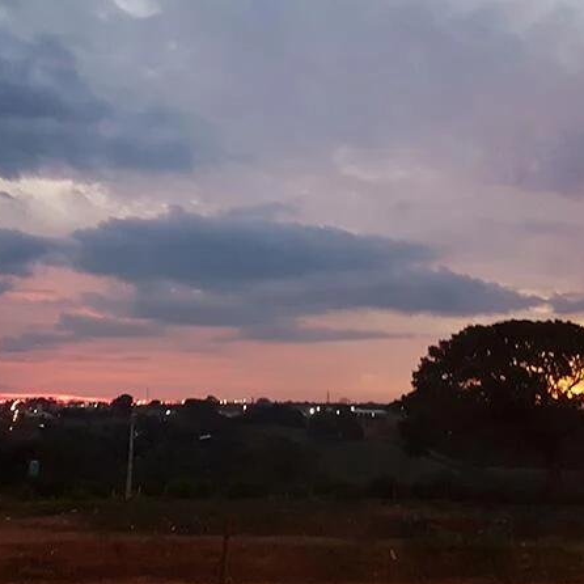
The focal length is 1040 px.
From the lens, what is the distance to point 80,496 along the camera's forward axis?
36.7m

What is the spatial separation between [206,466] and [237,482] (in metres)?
15.0

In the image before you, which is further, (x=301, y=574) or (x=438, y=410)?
(x=438, y=410)

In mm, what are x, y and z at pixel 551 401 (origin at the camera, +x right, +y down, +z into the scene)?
(9796, 4126, 38979)

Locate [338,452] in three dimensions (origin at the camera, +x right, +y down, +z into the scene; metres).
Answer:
(2.55, 8.81, 56.96)

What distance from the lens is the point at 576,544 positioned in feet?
74.5

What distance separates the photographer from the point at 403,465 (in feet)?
159

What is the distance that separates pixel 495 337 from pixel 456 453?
5619 mm

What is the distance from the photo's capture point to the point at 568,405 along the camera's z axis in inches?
1529

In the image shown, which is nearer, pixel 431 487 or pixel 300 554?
pixel 300 554

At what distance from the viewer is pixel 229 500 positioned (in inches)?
1337

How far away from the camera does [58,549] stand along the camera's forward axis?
65.0 feet

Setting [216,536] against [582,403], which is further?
[582,403]

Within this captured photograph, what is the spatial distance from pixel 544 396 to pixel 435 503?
296 inches

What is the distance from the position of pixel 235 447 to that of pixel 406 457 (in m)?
17.3

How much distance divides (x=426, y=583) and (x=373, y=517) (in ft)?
36.4

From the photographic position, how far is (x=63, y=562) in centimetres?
1864

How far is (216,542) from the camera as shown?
21.7 m

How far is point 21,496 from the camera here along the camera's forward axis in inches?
1416

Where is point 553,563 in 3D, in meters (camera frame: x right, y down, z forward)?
(4.85, 5.04, 19.22)

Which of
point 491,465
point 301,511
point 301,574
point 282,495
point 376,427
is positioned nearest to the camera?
point 301,574

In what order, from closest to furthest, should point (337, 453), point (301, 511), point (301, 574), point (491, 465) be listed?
point (301, 574) < point (301, 511) < point (491, 465) < point (337, 453)

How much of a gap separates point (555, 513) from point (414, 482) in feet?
39.2
